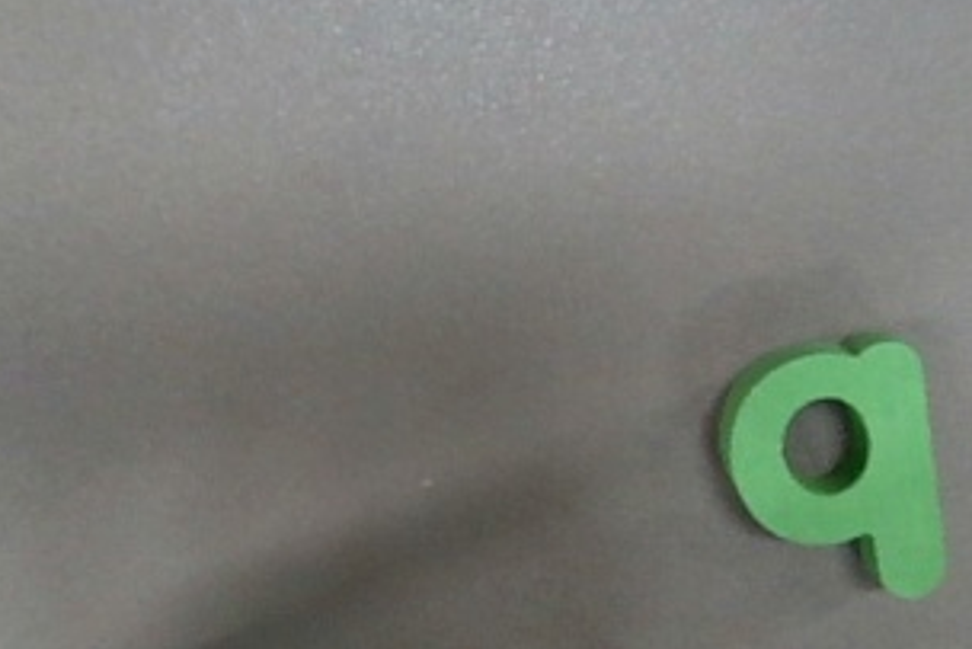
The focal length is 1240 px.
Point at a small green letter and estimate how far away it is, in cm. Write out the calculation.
Position in the image: (880, 503)
Edge pixels: (737, 486), (931, 463)
Span in the image = sqrt((931 - 737)**2 + (486 - 463)**2) = 195 px
Real span ~ 2.3 cm
Depth = focal length * real span / span in the image = 1240 * 2.3 / 195 = 14.6 cm
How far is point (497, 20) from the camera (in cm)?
14.4
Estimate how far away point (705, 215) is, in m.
0.149
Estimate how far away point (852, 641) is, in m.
0.159
